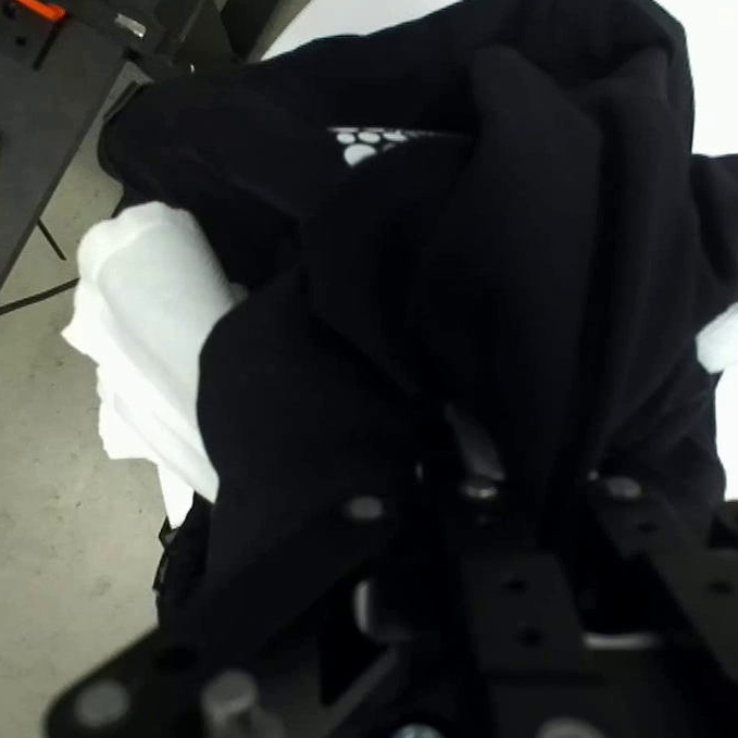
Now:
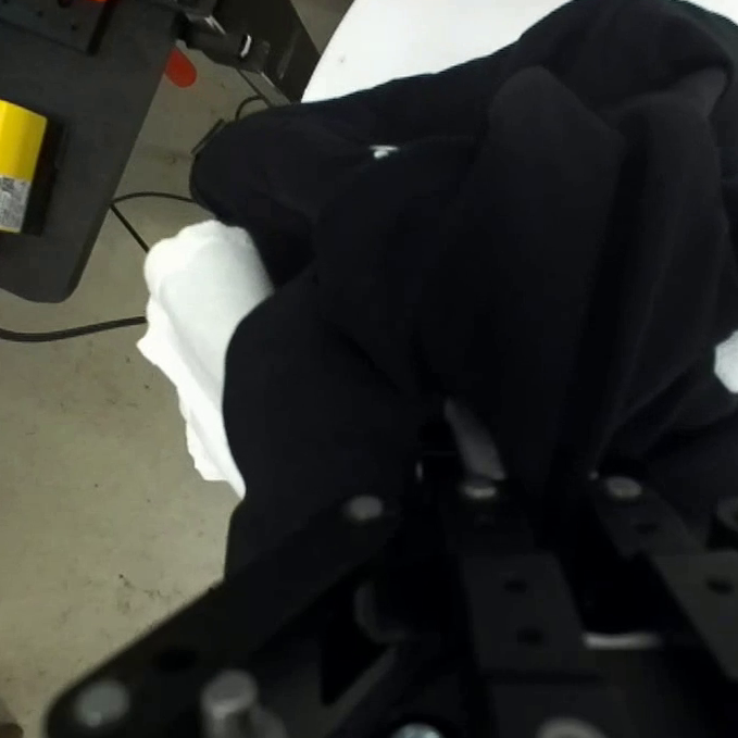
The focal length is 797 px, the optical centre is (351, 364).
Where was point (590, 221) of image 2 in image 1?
moved
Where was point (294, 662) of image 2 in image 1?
on the gripper
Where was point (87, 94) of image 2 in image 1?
[25, 109]
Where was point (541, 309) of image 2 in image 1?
moved
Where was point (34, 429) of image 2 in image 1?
out of view
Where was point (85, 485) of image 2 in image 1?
out of view
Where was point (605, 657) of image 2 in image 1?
on the gripper
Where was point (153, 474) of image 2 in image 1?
out of view
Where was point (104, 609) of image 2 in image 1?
out of view
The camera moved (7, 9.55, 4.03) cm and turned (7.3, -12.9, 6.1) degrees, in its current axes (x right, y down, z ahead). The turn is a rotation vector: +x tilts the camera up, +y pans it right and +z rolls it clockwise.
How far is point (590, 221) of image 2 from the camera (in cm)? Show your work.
Match in image 1: it moved, so can't triangulate
Depth: about 15.3 cm
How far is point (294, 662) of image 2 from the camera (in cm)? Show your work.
Match in image 1: it moves with the camera, so can't triangulate
Depth: about 9.7 cm
